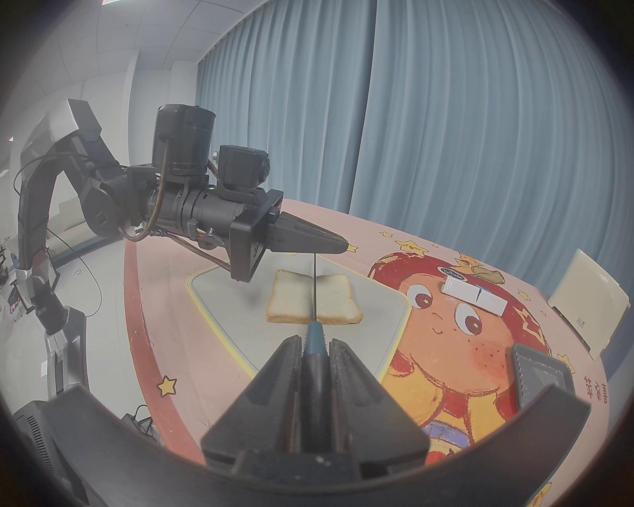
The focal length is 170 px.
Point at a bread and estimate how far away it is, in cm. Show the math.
Pixel: (291, 304)
Edge pixels: (271, 295), (356, 301)
Apparent span = sqrt((356 - 271)**2 + (301 - 295)**2) = 85 px
Real span ~ 9.2 cm
Depth = focal length * real span / apparent span = 170 * 9.2 / 85 = 18.4 cm
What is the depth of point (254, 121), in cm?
131.5
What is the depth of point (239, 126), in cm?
145.2
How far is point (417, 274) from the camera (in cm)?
28.1
